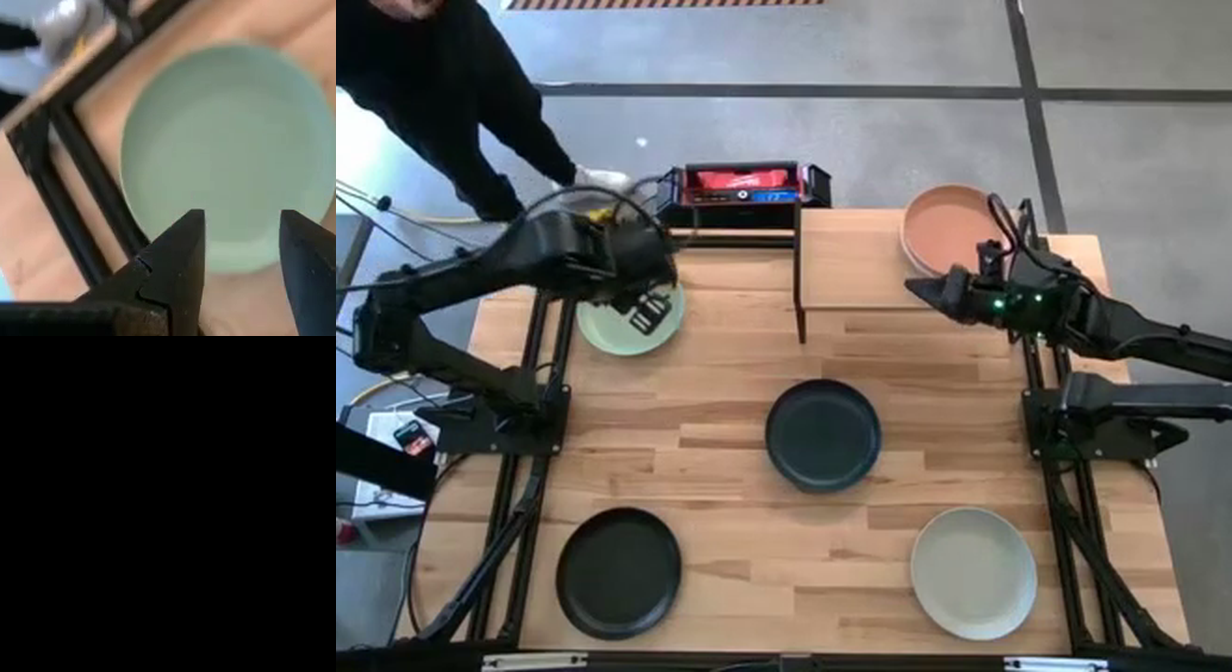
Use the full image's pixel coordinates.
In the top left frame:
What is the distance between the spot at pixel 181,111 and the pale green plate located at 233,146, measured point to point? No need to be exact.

~6 cm

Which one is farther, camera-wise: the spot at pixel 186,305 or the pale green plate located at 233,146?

The pale green plate located at 233,146, it's more distant.

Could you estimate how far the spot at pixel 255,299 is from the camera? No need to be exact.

35 cm.

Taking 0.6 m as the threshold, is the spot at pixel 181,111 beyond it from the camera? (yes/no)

no

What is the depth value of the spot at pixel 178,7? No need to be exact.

Approximately 38 cm.

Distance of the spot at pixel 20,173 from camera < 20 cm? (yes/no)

no

